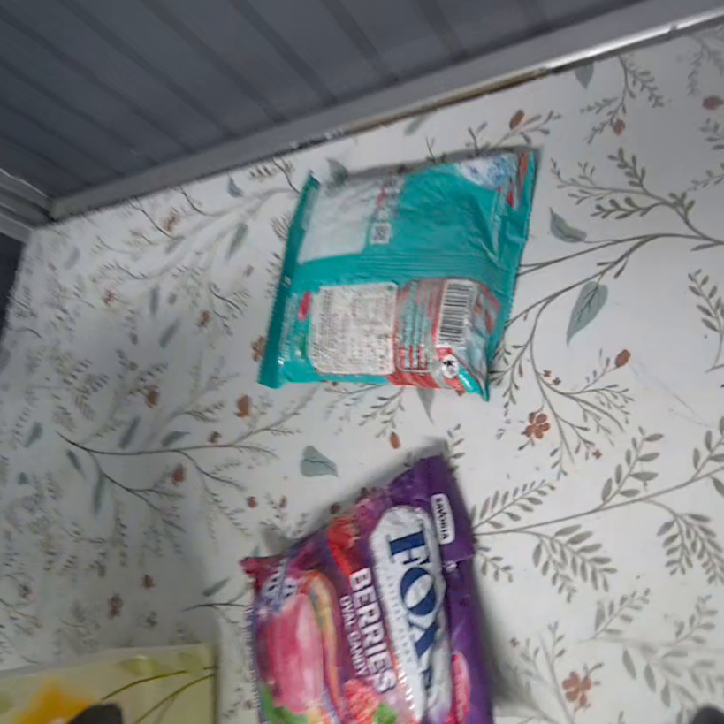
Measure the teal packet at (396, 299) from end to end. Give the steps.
Physical size ≈ 12.9 cm
Opposite edges: (392, 385), (404, 164)
Apparent size = √((404 - 392)² + (385 - 164)²) = 221 px
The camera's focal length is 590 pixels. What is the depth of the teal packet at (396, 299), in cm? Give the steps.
Distance from the camera = focal length × physical size / apparent size = 590 × 12.9 / 221 = 34.4 cm
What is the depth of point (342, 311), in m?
0.346
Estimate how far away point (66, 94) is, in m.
0.502
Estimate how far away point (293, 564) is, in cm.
32.5
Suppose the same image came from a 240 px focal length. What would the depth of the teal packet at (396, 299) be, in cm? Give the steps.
Distance from the camera = focal length × physical size / apparent size = 240 × 12.9 / 221 = 14.0 cm
